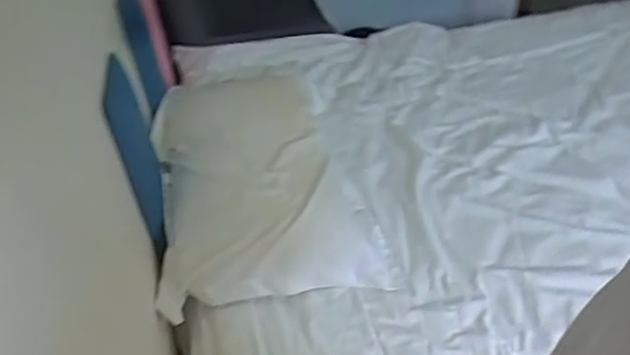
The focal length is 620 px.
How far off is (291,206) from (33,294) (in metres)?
0.492

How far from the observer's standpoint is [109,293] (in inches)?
39.48

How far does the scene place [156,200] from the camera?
1.159 metres

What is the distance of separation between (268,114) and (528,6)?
174.7 cm

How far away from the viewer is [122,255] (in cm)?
102.9

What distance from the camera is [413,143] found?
59.46 inches

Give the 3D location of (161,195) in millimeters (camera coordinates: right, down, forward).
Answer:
(-292, 33, 1183)

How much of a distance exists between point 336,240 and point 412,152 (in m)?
0.375

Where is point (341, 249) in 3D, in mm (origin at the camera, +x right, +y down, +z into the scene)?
(50, 140, 1205)

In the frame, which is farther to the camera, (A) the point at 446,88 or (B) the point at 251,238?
(A) the point at 446,88

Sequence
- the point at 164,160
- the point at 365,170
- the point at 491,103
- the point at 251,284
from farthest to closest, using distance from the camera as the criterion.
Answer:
the point at 491,103 > the point at 365,170 > the point at 164,160 > the point at 251,284

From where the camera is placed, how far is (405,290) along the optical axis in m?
1.159

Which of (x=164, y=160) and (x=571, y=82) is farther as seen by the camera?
(x=571, y=82)

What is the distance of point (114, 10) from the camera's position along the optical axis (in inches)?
48.71

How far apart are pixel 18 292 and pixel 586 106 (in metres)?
1.354

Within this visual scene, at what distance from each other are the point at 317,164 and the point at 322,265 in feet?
0.800

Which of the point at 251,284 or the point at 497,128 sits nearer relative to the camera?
the point at 251,284

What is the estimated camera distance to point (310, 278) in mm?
1154

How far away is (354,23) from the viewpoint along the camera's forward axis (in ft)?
7.972

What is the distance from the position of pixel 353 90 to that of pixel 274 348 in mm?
825

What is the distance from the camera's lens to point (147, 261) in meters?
1.080

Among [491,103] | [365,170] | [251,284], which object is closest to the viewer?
[251,284]

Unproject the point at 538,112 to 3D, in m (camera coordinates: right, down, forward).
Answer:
(0.570, -0.166, 1.579)
